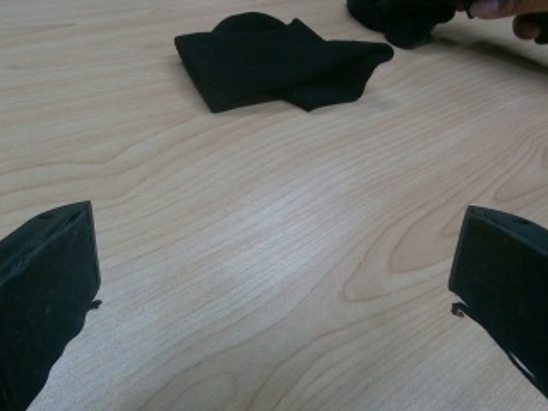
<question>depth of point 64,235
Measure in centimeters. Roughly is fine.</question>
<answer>7 cm.</answer>
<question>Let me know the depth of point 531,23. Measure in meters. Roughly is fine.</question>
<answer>0.32 m.</answer>
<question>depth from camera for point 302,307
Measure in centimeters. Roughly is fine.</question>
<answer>14 cm.</answer>
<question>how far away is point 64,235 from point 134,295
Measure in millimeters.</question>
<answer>70 mm.</answer>
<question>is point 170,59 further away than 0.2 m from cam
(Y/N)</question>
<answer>Y.</answer>
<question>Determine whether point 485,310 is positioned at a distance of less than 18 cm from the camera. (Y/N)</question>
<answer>Y.</answer>
